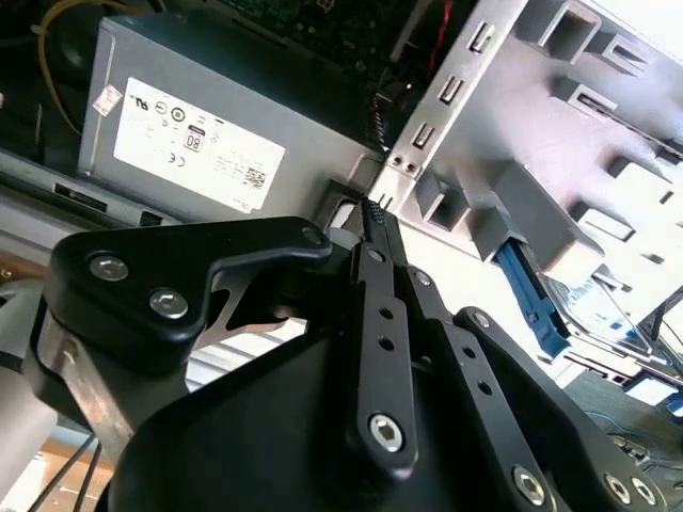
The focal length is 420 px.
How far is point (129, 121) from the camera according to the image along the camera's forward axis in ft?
0.662

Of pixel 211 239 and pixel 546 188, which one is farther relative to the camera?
pixel 546 188

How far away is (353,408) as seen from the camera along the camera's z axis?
6.5cm

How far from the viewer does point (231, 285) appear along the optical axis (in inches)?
3.70

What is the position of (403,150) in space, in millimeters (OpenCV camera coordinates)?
(29, -47, 191)

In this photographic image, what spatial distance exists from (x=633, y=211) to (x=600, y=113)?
11.2cm

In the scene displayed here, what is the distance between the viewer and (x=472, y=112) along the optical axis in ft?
1.110

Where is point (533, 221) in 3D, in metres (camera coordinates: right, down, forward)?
(0.133, -0.022, 0.291)

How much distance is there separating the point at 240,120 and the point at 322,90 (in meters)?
0.084

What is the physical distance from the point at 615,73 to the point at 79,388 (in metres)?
0.387

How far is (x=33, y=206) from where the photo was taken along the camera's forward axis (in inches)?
8.41

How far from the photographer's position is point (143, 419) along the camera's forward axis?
0.065 metres

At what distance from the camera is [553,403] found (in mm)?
91

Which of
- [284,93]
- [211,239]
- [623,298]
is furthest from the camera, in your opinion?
[623,298]

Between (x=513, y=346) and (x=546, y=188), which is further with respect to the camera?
(x=546, y=188)

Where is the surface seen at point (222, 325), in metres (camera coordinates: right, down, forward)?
(-0.027, 0.017, 0.097)

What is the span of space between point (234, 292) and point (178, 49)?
0.148 meters

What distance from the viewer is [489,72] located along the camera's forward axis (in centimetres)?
32.1

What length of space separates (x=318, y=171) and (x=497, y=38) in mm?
97

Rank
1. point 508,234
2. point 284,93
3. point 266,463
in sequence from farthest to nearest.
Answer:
point 508,234
point 284,93
point 266,463

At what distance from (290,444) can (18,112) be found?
0.769 feet

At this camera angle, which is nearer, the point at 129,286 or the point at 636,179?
the point at 129,286

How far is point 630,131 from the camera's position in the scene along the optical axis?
1.112 ft
